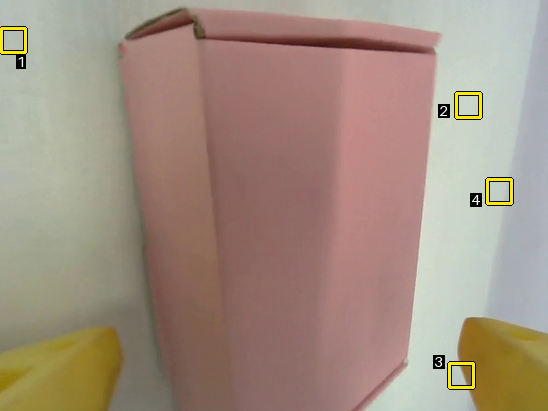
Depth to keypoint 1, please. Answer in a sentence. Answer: The camera is separated from keypoint 1 by 3 inches.
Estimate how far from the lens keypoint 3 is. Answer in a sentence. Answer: Keypoint 3 sits 17 inches from the camera.
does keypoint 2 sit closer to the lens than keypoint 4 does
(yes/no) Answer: yes
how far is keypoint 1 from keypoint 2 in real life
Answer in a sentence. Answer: Keypoint 2 and keypoint 1 sit about 11 inches from each other.
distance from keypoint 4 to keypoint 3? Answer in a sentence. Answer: Between keypoint 4 and keypoint 3, the distance is 9 inches.
